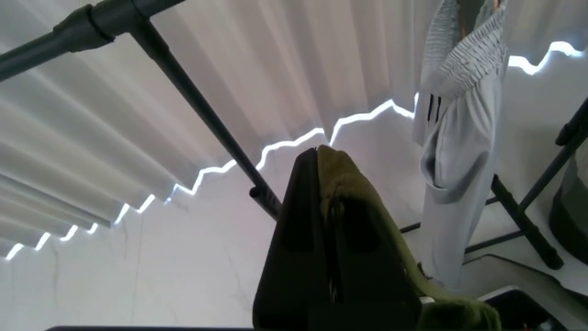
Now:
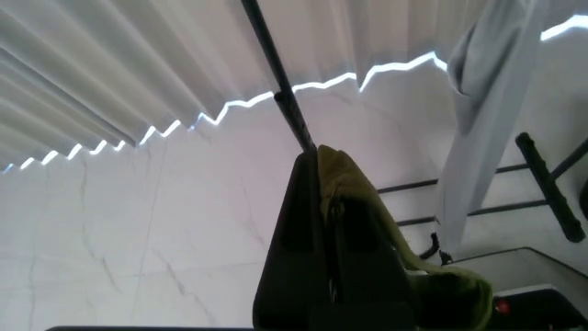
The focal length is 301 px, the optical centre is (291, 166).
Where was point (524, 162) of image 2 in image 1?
[493, 196]
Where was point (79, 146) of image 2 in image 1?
[47, 235]
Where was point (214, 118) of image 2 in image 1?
[190, 187]
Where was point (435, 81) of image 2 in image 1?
[396, 127]
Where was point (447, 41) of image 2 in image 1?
[402, 88]
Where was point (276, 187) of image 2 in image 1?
[261, 252]
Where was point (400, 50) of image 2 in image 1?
[360, 101]
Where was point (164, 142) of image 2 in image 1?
[140, 217]
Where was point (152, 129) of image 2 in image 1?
[127, 206]
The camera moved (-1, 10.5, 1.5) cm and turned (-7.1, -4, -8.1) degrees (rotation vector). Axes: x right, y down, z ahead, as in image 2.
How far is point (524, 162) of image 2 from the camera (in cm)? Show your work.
Match in image 1: (493, 196)
Lens distortion: small
Without the rotation = (493, 196) rotated by (7.1, 4, 8.1) degrees = (519, 190)
Shift in y = 190 - 162 = 28 px
Pixels from centre = 190 - 166 = 24 px
Depth = (focal length * move down - pixels from centre * move ahead) / shift = (301 * 10.5 - 24 * 1.5) / 28 = (3160.5 - 36) / 28 = 3124.5 / 28 = 111.6 cm
